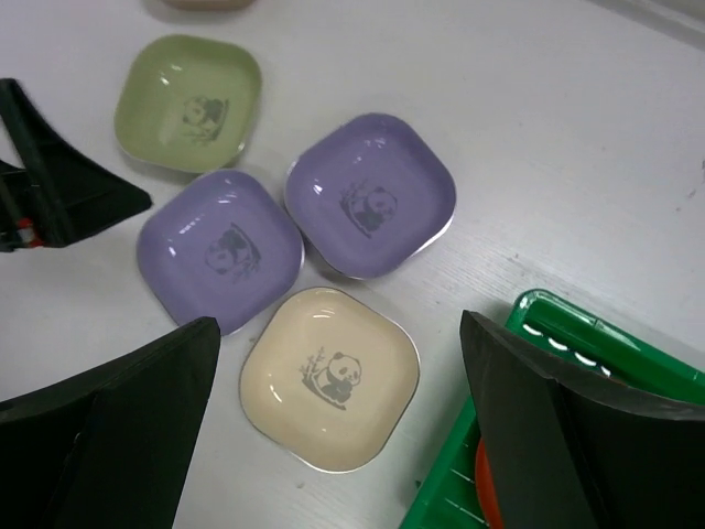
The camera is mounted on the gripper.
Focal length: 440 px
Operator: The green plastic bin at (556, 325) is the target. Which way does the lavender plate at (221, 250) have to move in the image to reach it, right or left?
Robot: Right.
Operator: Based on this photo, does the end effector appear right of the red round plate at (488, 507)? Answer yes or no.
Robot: No.
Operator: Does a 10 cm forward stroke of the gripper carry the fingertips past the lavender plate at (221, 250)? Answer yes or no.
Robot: No.
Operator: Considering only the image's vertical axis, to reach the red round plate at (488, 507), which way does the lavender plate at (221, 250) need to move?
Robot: Down.
